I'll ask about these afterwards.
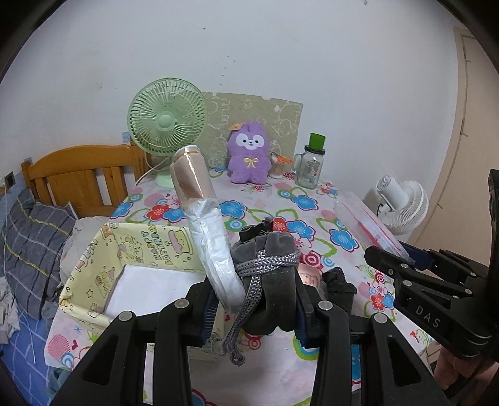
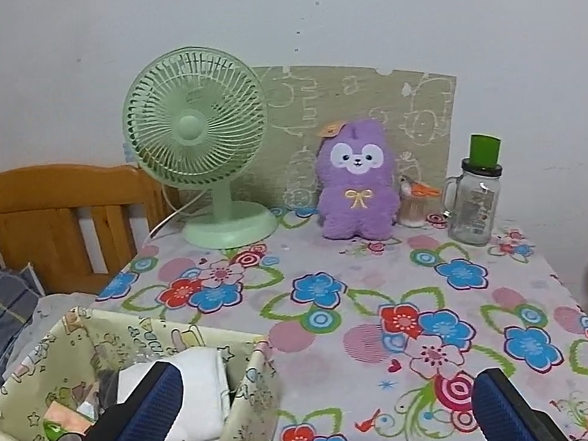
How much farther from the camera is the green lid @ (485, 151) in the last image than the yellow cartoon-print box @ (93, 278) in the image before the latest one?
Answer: 14.0 inches.
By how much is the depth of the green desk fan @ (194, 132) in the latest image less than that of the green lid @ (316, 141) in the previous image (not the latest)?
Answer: 4.0 inches.
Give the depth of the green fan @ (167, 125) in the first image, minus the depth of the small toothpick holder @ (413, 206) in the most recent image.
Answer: -10.1 inches.
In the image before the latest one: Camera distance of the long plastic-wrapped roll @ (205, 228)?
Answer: 3.7 inches.
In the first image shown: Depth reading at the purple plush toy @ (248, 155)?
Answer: 22.9 inches.
